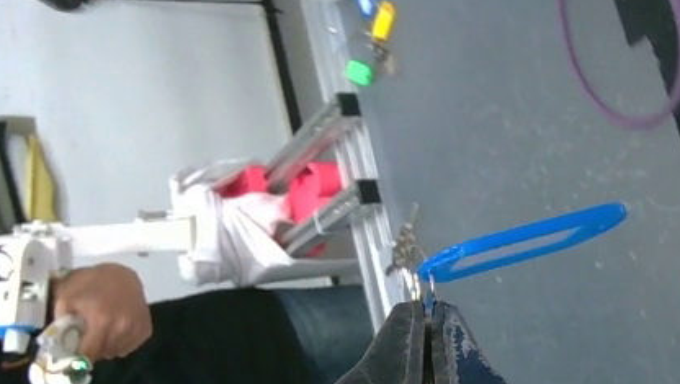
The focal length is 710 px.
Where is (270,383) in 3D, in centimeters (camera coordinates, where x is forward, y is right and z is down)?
(93.6, -8.8, 25.0)

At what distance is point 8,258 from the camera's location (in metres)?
0.876

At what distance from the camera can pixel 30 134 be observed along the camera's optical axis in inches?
97.11

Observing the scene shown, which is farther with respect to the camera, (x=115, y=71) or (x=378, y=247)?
(x=115, y=71)

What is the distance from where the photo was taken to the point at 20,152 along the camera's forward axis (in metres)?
2.427

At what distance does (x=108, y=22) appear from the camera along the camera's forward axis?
2.727 meters

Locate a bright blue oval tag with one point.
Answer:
[523, 242]

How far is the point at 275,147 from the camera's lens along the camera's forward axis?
9.270ft

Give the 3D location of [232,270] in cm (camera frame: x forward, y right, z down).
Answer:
(103.5, -14.8, 11.3)

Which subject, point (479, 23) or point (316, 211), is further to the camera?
point (316, 211)

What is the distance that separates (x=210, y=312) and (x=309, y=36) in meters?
0.392

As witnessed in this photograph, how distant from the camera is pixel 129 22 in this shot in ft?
9.074

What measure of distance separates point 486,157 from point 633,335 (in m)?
0.217

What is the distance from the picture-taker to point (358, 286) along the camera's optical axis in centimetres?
100.1

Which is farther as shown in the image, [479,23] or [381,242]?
[381,242]

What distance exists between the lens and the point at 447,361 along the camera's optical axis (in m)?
0.105

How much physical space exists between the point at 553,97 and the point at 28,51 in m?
2.370

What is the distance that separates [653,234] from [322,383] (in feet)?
1.888
